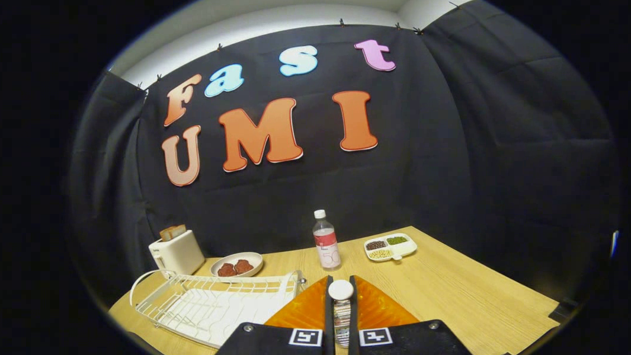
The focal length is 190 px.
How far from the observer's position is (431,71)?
706 mm

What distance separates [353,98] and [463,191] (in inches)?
26.45

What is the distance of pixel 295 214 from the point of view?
2.360 feet

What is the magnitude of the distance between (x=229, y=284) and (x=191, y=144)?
676 millimetres

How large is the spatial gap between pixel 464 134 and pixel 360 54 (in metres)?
0.66

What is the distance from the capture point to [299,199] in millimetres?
721

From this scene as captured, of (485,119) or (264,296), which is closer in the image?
(264,296)

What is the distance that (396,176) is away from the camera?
0.72m

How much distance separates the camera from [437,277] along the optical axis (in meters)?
0.30

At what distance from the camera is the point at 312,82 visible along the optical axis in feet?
2.42

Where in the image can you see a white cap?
(340,290)

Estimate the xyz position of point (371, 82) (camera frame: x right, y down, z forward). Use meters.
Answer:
(0.227, -0.485, 0.732)

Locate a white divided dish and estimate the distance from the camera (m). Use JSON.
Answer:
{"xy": [390, 247], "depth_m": 0.481}

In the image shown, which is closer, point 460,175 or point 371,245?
point 371,245

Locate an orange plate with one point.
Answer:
[304,312]

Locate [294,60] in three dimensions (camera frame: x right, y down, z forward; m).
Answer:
(-0.122, -0.642, 0.757)

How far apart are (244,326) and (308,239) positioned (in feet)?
2.23

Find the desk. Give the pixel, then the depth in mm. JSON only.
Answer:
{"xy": [476, 297], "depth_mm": 187}

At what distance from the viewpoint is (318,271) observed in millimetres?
464

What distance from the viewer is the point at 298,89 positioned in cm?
73.7

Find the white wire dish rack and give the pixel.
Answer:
(210,303)

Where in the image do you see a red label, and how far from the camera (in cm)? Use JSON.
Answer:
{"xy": [326, 240], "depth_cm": 44.6}

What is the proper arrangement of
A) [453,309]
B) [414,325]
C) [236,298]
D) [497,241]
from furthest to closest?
[497,241], [236,298], [453,309], [414,325]
